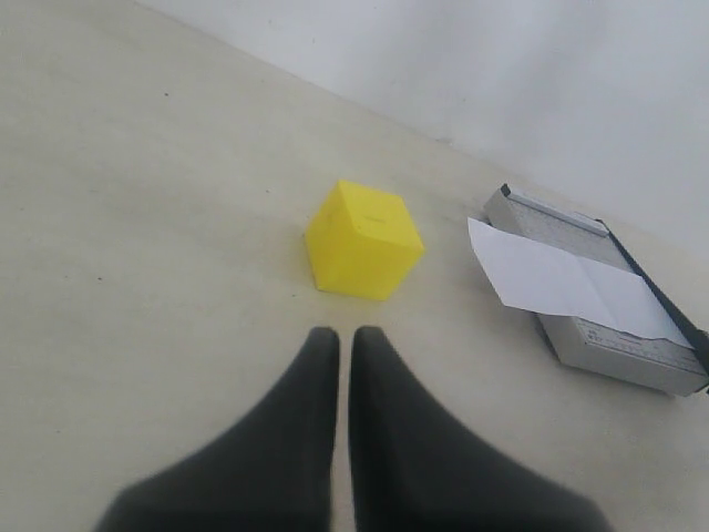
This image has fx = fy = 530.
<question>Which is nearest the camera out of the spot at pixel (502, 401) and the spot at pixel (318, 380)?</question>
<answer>spot at pixel (318, 380)</answer>
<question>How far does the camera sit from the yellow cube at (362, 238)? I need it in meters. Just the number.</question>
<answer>0.363</answer>
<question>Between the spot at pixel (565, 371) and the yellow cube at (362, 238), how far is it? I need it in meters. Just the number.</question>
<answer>0.248</answer>
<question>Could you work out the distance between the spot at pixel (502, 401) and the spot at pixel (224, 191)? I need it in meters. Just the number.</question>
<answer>0.270</answer>
